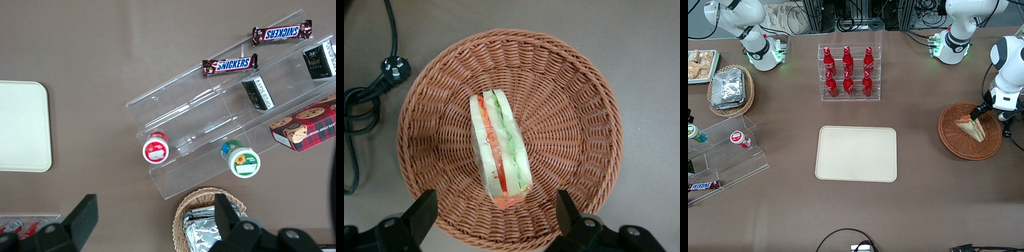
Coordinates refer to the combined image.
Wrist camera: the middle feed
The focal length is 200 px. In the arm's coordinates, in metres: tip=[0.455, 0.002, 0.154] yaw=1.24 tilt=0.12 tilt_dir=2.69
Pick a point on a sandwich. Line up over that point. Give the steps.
Sandwich: at (499, 152)
Spot straight below the gripper: (500, 178)
Gap right in the image ~ -0.001 m
Gap up in the image ~ 0.023 m
Image right, in the arm's axes = (cos(yaw), sin(yaw)) = (cos(1.24), sin(1.24)) = (0.325, 0.946)
Image up, in the arm's axes = (-sin(yaw), cos(yaw)) = (-0.946, 0.325)
Move = gap right * image right + gap up * image up = -0.001 * (0.325, 0.946) + 0.023 * (-0.946, 0.325) = (-0.022, 0.007) m
Target = tip + move = (0.455, 0.002) + (-0.022, 0.007) = (0.433, 0.009) m
Length of the move = sqrt((-0.022)**2 + 0.007**2) = 0.023 m
Lined up already (within 0.02 m)? 0.023 >= 0.02, so no
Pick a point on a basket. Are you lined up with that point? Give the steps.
Basket: at (580, 104)
Spot straight below the gripper: (500, 178)
Gap right in the image ~ 0.112 m
Gap up in the image ~ 0.078 m
Image right, in the arm's axes = (cos(yaw), sin(yaw)) = (cos(1.24), sin(1.24)) = (0.325, 0.946)
Image up, in the arm's axes = (-sin(yaw), cos(yaw)) = (-0.946, 0.325)
Move = gap right * image right + gap up * image up = 0.112 * (0.325, 0.946) + 0.078 * (-0.946, 0.325) = (-0.037, 0.131) m
Target = tip + move = (0.455, 0.002) + (-0.037, 0.131) = (0.418, 0.133) m
Length of the move = sqrt((-0.037)**2 + 0.131**2) = 0.136 m
Lined up (within 0.02 m)? 0.136 >= 0.02, so no
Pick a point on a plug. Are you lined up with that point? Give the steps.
Plug: at (394, 67)
Spot straight below the gripper: (500, 178)
Gap right in the image ~ -0.147 m
Gap up in the image ~ 0.130 m
Image right, in the arm's axes = (cos(yaw), sin(yaw)) = (cos(1.24), sin(1.24)) = (0.325, 0.946)
Image up, in the arm's axes = (-sin(yaw), cos(yaw)) = (-0.946, 0.325)
Move = gap right * image right + gap up * image up = -0.147 * (0.325, 0.946) + 0.130 * (-0.946, 0.325) = (-0.171, -0.097) m
Target = tip + move = (0.455, 0.002) + (-0.171, -0.097) = (0.284, -0.095) m
Length of the move = sqrt((-0.171)**2 + (-0.097)**2) = 0.197 m
Lined up (within 0.02 m)? 0.197 >= 0.02, so no
